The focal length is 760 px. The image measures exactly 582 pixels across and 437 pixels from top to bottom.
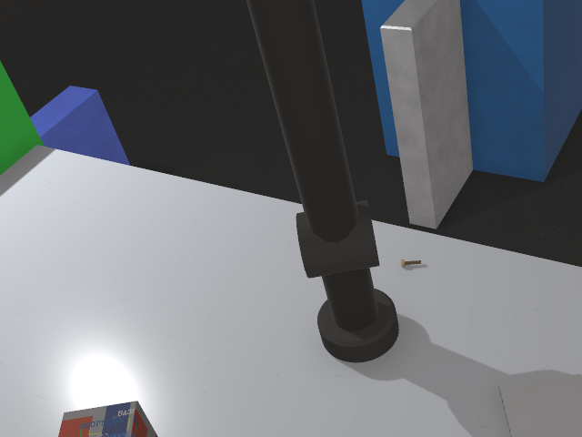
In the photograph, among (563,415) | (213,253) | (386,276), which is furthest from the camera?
(213,253)

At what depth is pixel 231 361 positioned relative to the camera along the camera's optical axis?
87.6cm

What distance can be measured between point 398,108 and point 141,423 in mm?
1300

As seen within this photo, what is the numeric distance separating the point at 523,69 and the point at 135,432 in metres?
1.51

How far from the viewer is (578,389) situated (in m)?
0.74

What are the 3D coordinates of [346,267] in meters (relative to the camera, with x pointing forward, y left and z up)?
(0.755, -0.056, -0.048)

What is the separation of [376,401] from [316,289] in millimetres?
183

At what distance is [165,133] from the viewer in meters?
2.61

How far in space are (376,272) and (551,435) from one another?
29.4cm

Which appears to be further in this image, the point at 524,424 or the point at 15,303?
the point at 15,303

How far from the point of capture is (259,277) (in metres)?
0.97

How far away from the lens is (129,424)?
56.2cm

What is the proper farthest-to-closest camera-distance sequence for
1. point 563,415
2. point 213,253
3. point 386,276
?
1. point 213,253
2. point 386,276
3. point 563,415

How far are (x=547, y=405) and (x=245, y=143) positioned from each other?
5.945ft

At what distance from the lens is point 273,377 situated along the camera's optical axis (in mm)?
846

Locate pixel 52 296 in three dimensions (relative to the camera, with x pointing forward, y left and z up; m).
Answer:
(1.032, 0.324, -0.106)

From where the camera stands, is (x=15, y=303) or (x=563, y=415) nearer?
(x=563, y=415)

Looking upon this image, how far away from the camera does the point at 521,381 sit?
765 mm

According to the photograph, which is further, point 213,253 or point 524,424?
point 213,253

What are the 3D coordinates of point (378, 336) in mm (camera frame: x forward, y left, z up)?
(815, -94, -126)

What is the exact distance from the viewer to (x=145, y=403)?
2.811ft

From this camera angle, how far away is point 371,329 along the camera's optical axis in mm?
822
